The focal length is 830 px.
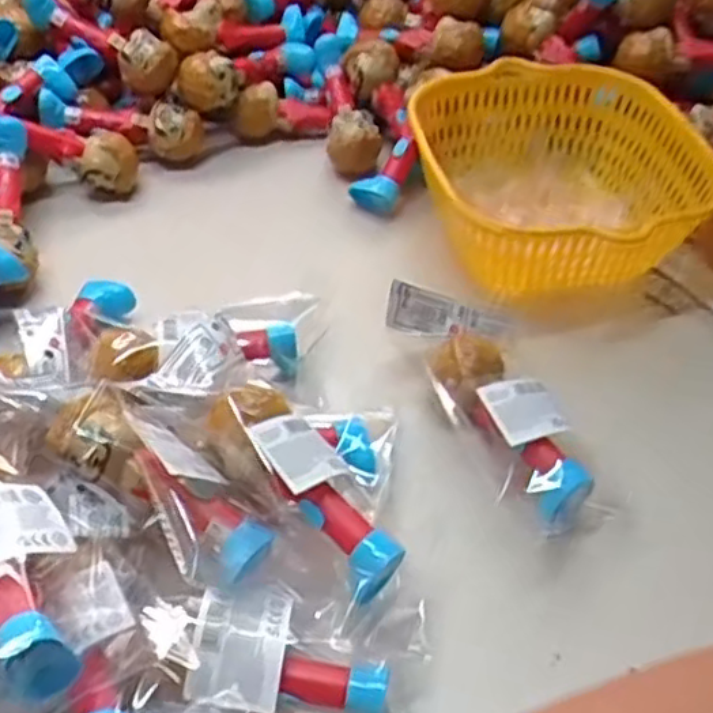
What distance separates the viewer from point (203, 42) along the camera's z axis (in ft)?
2.25

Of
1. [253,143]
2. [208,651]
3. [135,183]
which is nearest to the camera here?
[208,651]

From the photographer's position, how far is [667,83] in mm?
724

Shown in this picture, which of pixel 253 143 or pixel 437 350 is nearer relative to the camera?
pixel 437 350

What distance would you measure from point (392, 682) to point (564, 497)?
13.8cm

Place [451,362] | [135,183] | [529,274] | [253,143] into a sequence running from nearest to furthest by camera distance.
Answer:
[451,362], [529,274], [135,183], [253,143]

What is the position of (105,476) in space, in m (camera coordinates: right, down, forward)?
(-0.122, 0.058, 0.398)

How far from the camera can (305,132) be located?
27.98 inches

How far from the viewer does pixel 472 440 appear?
48.9 cm

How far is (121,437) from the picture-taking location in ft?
1.24

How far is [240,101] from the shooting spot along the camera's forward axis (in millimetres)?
684

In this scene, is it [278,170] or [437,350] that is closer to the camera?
[437,350]

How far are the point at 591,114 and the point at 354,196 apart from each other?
0.682 ft

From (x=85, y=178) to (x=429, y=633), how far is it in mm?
428

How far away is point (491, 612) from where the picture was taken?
0.42 m

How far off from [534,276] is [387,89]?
220 millimetres

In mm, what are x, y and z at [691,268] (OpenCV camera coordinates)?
(240, -63, 612)

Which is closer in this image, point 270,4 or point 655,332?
point 655,332

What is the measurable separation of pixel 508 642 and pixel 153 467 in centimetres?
19.5

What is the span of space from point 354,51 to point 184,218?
196 millimetres

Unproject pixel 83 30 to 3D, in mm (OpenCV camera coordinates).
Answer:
(-215, -257, 653)

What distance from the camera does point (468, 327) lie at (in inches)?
21.46

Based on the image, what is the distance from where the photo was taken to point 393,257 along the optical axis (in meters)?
0.68
